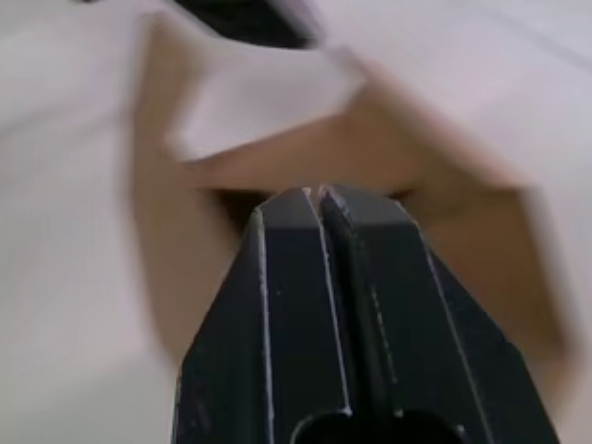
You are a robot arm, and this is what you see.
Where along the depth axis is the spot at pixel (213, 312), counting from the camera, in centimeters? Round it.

7 centimeters.

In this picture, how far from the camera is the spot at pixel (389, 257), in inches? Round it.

3 inches.

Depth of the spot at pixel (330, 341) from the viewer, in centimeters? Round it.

7 centimeters.

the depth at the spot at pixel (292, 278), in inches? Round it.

3 inches.

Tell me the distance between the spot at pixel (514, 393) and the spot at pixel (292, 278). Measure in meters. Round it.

0.02 meters.

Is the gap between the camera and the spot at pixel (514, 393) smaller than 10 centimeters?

Yes.

